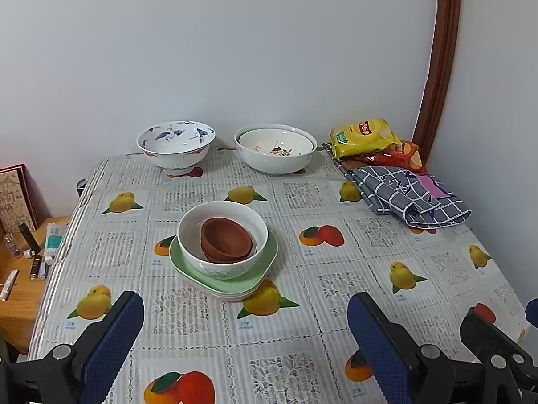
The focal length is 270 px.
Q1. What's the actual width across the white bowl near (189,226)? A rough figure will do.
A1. Around 12cm

